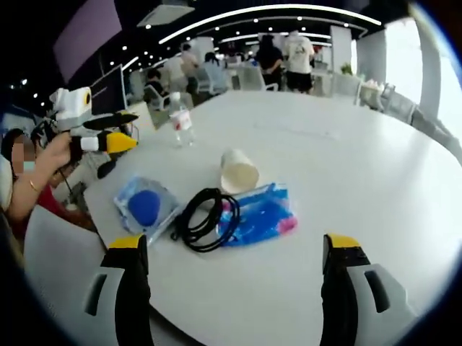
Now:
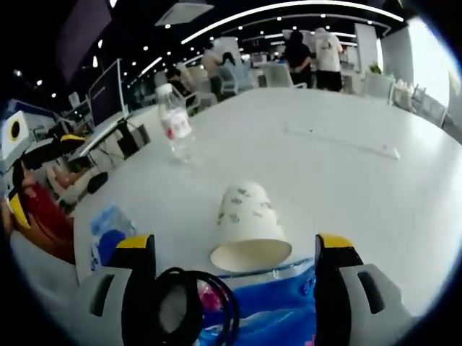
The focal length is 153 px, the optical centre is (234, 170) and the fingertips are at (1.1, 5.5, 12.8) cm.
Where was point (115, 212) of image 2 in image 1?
[139, 180]
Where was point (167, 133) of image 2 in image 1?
[174, 127]
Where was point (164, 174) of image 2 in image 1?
[172, 155]
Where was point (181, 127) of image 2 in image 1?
[186, 122]
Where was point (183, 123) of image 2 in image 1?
[189, 121]
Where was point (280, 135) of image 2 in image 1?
[254, 129]
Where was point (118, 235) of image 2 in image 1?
[149, 193]
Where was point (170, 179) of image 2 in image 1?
[178, 157]
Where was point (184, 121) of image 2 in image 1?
[189, 119]
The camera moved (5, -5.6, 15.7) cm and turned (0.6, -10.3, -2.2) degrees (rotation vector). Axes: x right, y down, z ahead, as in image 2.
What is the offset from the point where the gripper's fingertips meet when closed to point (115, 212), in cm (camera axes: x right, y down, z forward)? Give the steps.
In image 1: (139, 180)
Lens distortion: too large to triangulate
Depth ≈ 21.3 cm
Right of the camera ≈ -21.9 cm
Down from the camera ≈ 7.8 cm
Offset = (right, down, depth) - fingertips = (-21.9, 7.8, 21.3) - (1.1, 5.5, 12.8) = (-23.0, 2.3, 8.5) cm
If I closed now, would that point be between the fingertips? no
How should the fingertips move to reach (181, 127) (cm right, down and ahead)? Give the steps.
In image 1: (186, 122)
Lens distortion: small
Without the rotation = (186, 122) rotated by (-0.6, 10.3, 2.2) degrees = (217, 124)
Shift in x = 217 - 181 = 36 px
Pixels from centre = 217 - 234 = -17 px
Depth = (focal length · move right - pixels from centre · move ahead) / shift = (153 · 5 - (-17) · 15.7) / 36 = (765 - (-266.9)) / 36 = 1031.9 / 36 = 28.7 cm
Right of the camera ≈ -10.5 cm
Down from the camera ≈ -8.4 cm
Offset = (right, down, depth) - fingertips = (-10.5, -8.4, 28.7) - (1.1, 5.5, 12.8) = (-11.6, -13.9, 15.9) cm
If I closed now, would that point be between the fingertips? no
